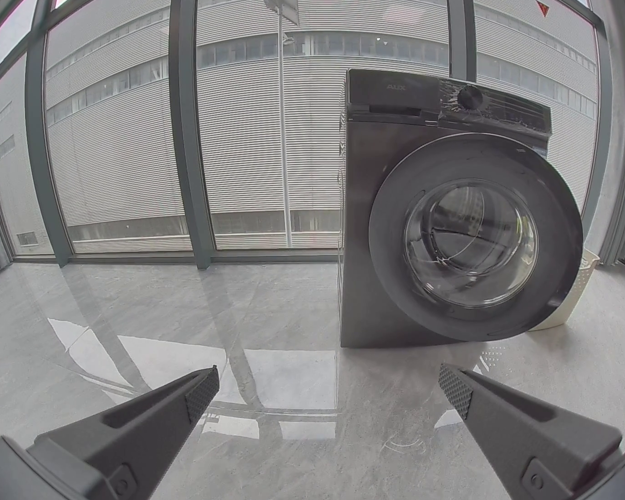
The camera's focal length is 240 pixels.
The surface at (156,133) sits 116.0 cm from the camera.
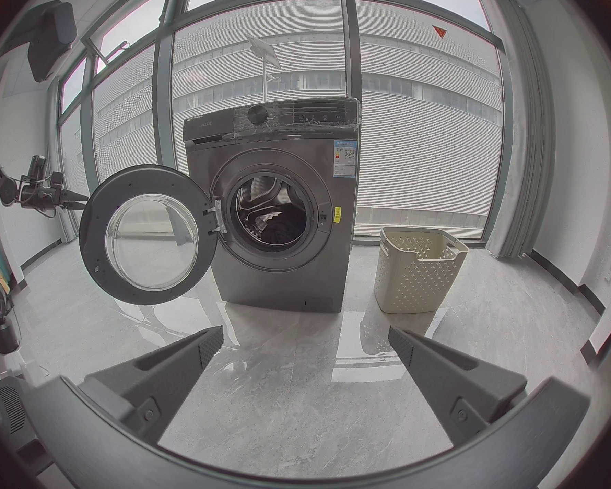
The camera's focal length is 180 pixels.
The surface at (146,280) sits 44.4 cm from the camera.
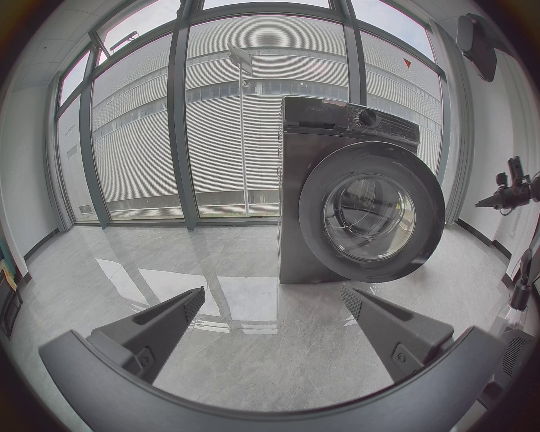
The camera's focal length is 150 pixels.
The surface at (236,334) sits 49.2 cm from the camera.
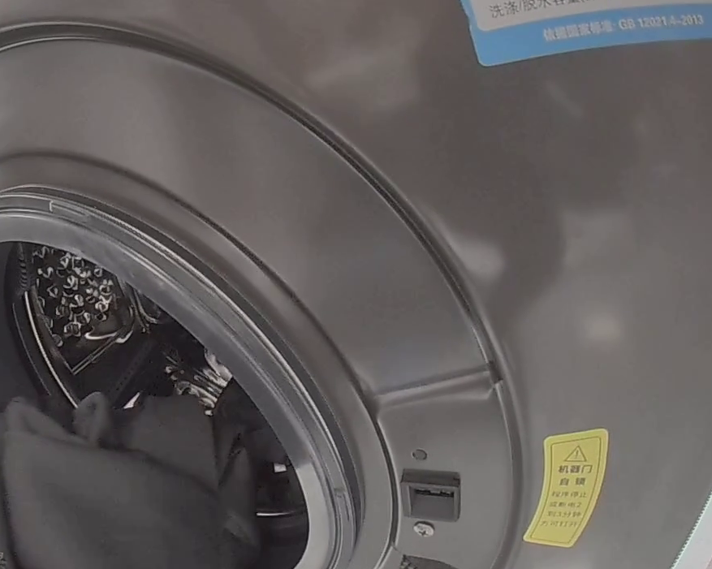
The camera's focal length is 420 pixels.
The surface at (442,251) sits 11.0 cm from the camera.
